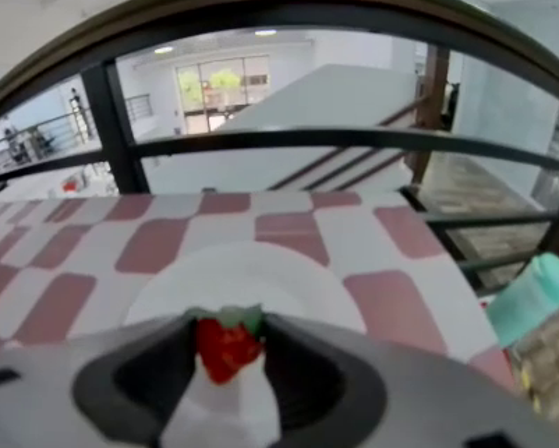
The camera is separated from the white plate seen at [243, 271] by 15.9 cm.
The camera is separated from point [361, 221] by 22.5 cm.
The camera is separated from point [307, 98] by 157.0 cm.
